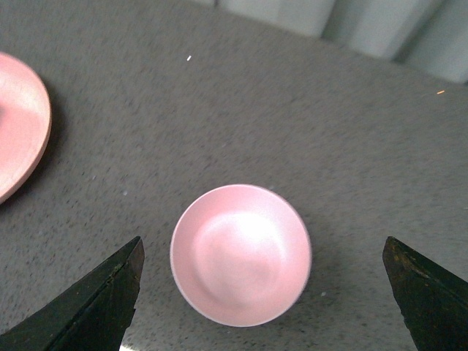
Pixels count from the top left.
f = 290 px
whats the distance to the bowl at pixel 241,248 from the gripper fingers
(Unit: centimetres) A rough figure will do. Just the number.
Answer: 20
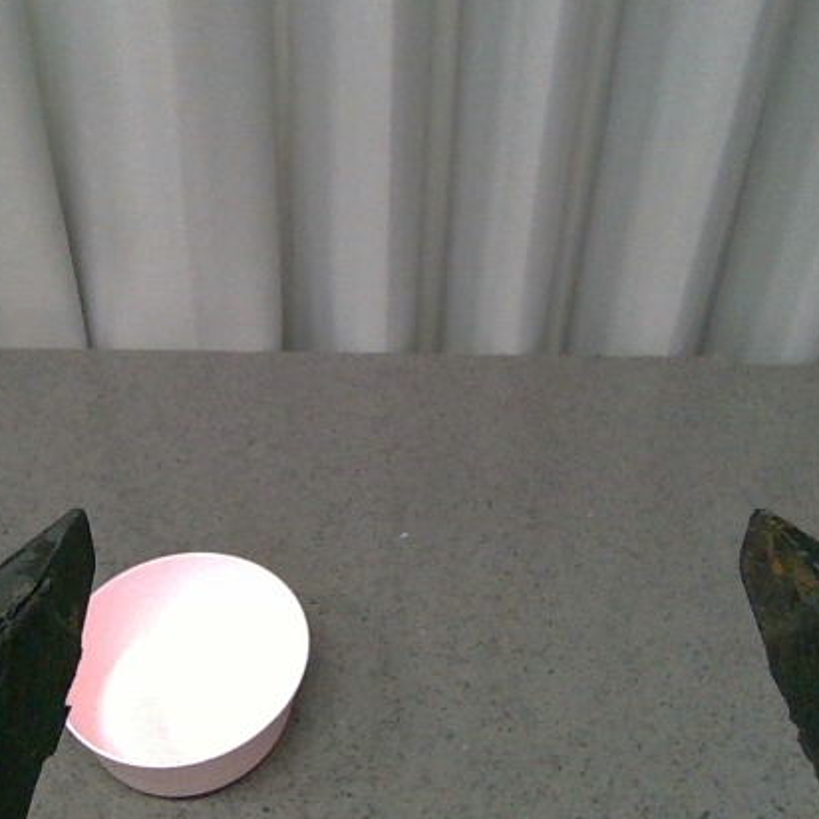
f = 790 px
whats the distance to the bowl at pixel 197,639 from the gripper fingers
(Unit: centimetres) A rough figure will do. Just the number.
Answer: 37
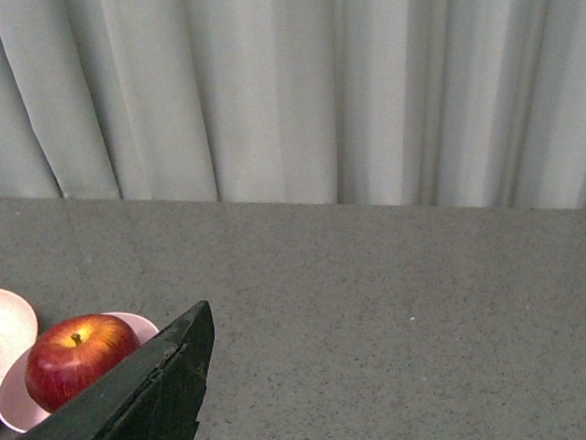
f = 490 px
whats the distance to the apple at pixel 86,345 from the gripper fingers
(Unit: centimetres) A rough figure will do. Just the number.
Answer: 35
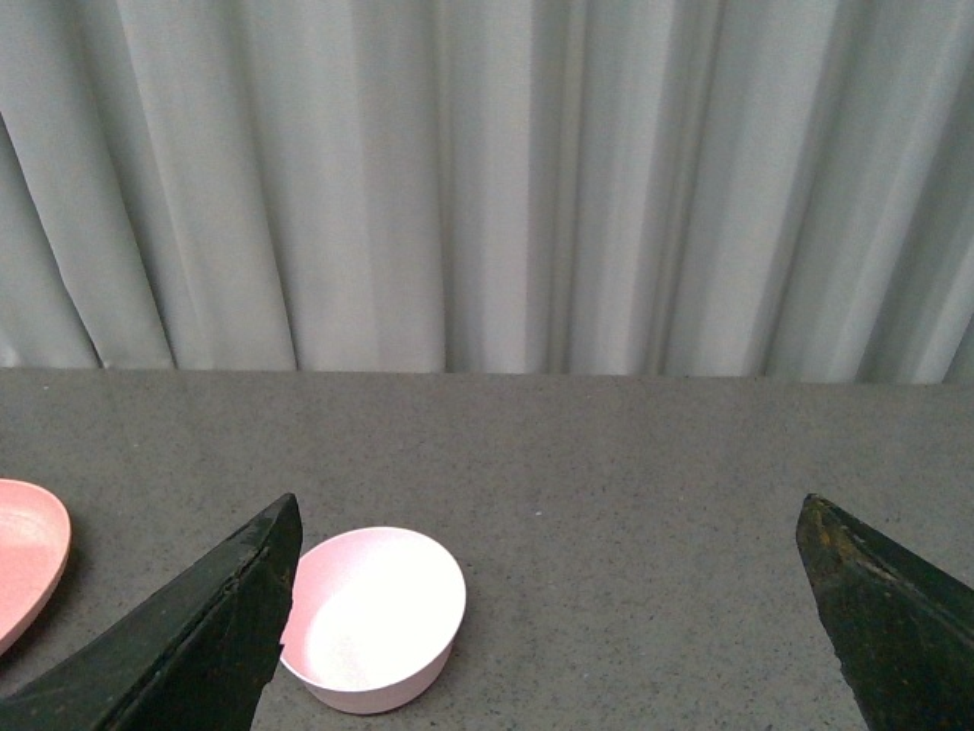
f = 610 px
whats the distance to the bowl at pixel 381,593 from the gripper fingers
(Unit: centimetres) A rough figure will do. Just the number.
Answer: 37
